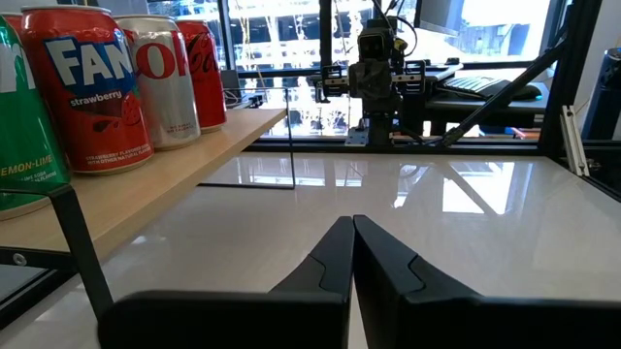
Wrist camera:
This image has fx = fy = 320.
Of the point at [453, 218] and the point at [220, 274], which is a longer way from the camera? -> point at [453, 218]
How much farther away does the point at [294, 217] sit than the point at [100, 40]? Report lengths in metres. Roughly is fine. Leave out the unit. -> 0.26
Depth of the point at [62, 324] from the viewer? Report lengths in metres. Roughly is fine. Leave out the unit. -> 0.30
